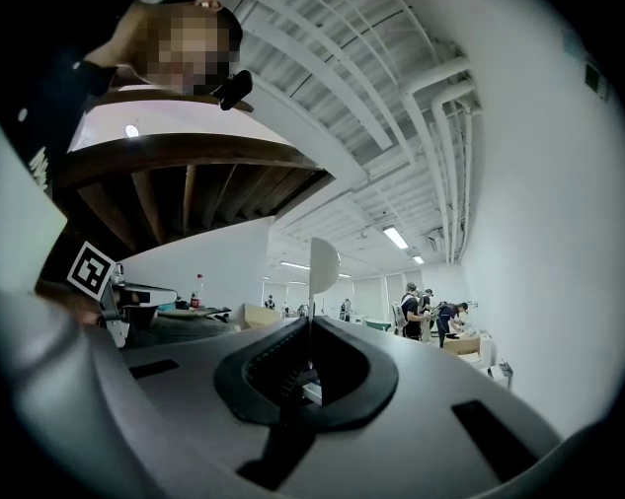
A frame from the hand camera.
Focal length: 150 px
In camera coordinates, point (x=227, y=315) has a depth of 0.7 metres.
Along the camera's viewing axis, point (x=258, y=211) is 2.0 metres out.
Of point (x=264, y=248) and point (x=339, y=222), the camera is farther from point (x=339, y=222).
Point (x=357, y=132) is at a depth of 1.1 metres.
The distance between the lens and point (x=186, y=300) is 1.3 metres.
